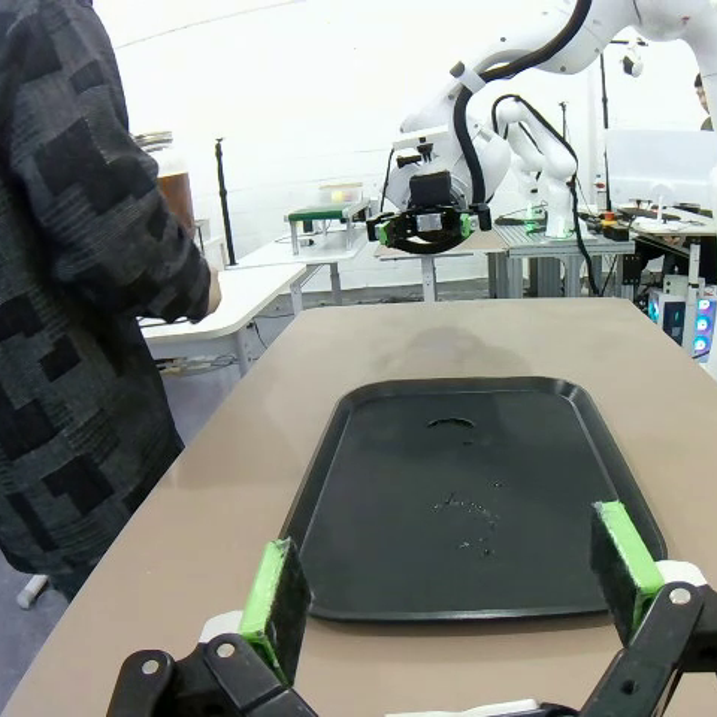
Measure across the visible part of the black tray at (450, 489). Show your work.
True span ≈ 26.6 cm
Edge pixels: (295, 505), (640, 493)
Span in pixels = √((640 - 295)² + (505 - 493)²) = 345 px
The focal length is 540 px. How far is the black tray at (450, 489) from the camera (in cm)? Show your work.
Depth = focal length · true span / span in pixels = 540 · 26.6 / 345 = 41.6 cm
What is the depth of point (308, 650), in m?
0.29
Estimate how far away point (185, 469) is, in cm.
48.2
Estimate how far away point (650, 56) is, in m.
2.86
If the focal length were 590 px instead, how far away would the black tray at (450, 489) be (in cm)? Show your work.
Depth = focal length · true span / span in pixels = 590 · 26.6 / 345 = 45.5 cm
